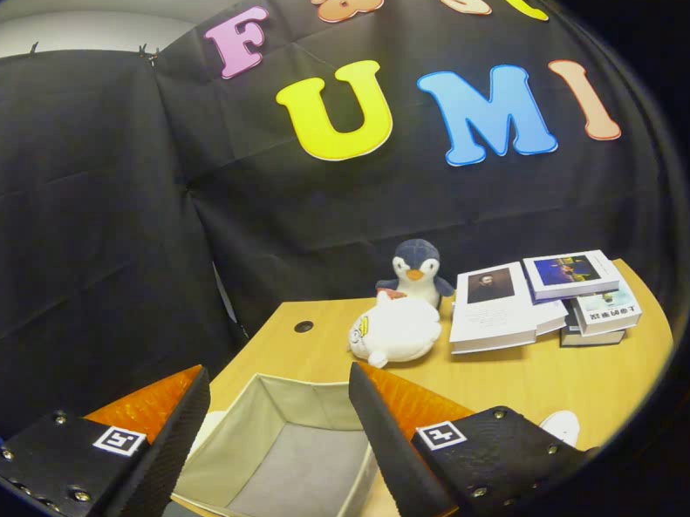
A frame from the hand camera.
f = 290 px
**Question:** The open beige fabric storage box located at column 235, row 430 is how far from the wooden table located at column 496, row 377 (inches)? Reply in plain English.
**Answer:** Roughly 17.6 in in a straight line.

**Question:** distance from camera to the open beige fabric storage box located at column 235, row 430 (inches)? Reply in plain English.
**Answer:** The open beige fabric storage box located at column 235, row 430 sits about 11.6 in away.

**Question:** Does the camera see the white plush toy located at column 396, row 331 from a shorter distance than point column 274, row 263? Return a boolean.
**Answer:** true

**Question:** Could you estimate how far the penguin plush located at column 416, row 271 is from the camera (inches)? Reply in plain English.
**Answer:** About 23.8 in from the camera.

**Question:** How far does point column 451, row 105 lie from the point of view of this shot (inches)? Reply in plain English.
**Answer:** 24.9 in from the camera.

